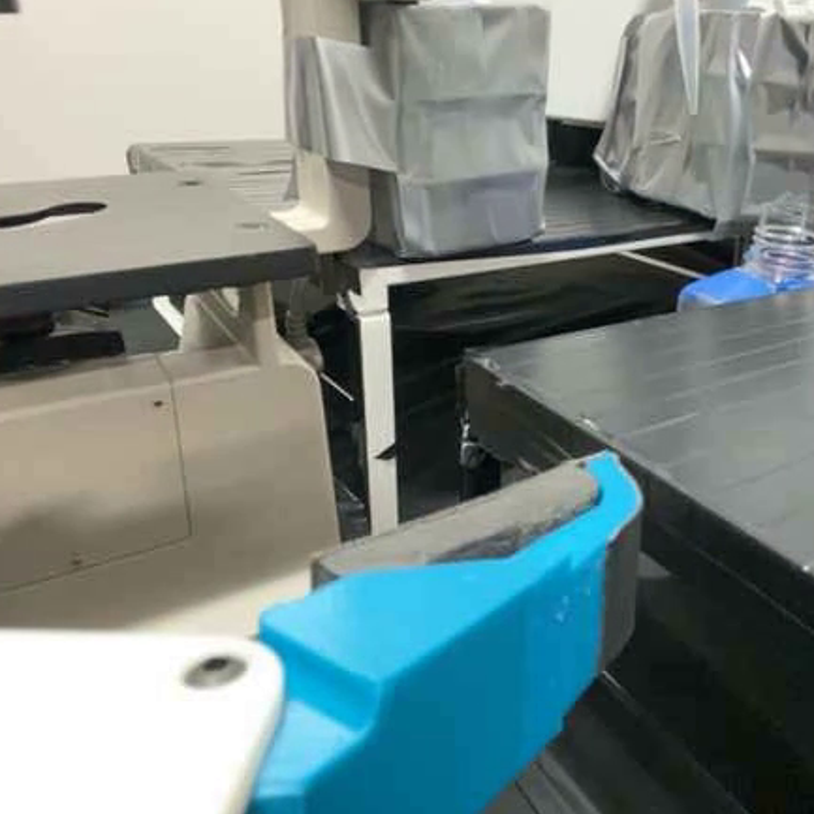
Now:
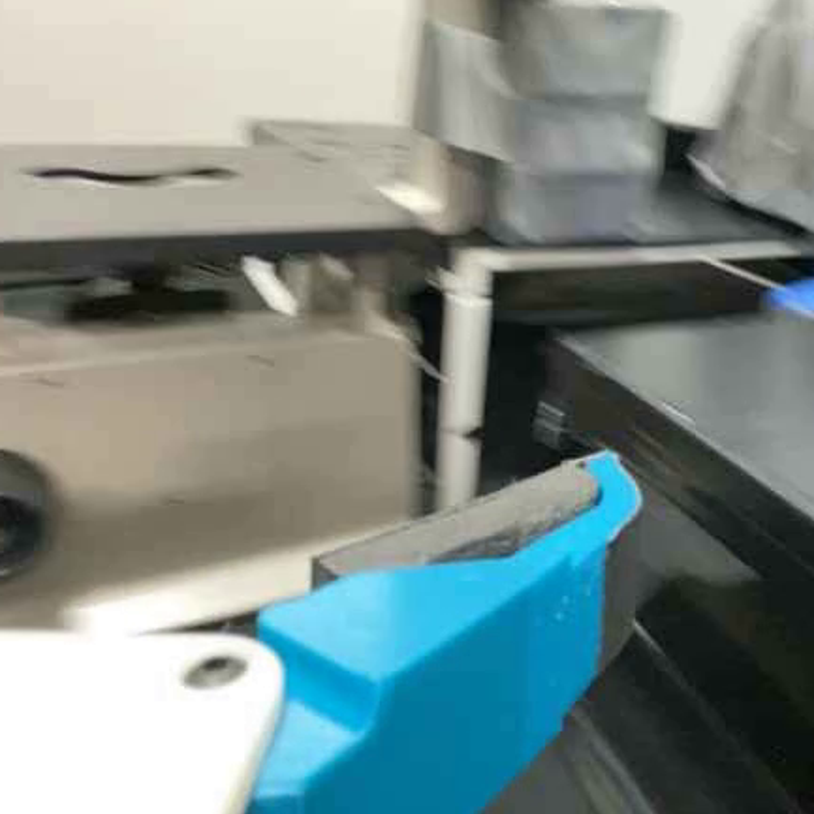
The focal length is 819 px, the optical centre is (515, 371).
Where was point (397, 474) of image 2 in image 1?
[324, 504]
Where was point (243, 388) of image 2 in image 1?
[140, 435]
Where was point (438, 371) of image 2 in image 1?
[350, 394]
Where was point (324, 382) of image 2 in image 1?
[228, 419]
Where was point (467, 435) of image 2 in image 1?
[382, 455]
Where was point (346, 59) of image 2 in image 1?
[224, 70]
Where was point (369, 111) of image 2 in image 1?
[254, 123]
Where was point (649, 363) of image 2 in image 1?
[559, 371]
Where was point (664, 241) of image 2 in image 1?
[565, 238]
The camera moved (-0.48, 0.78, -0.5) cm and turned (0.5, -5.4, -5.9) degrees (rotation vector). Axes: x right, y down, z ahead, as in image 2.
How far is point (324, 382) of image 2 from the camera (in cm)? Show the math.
In image 1: (228, 419)
Lens distortion: small
Without the rotation = (228, 419) rotated by (-0.5, 5.4, 5.9) degrees = (308, 400)
Disparity in y = 400 - 382 = 18 px
Pixels from centre = 400 - 371 = 29 px
Depth = (focal length * move down - pixels from centre * move ahead) / disparity = (819 * 0.78 - 29 * (-0.5)) / 18 = (638.82 - (-14.5)) / 18 = 653.32 / 18 = 36.3 cm
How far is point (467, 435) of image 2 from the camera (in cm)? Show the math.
In image 1: (382, 455)
Lens distortion: small
Without the rotation = (382, 455) rotated by (-0.5, 5.4, 5.9) degrees = (452, 451)
Disparity in y = 451 - 435 = 16 px
Pixels from centre = 451 - 371 = 80 px
Depth = (focal length * move down - pixels from centre * move ahead) / disparity = (819 * 0.78 - 80 * (-0.5)) / 16 = (638.82 - (-40)) / 16 = 678.82 / 16 = 42.4 cm
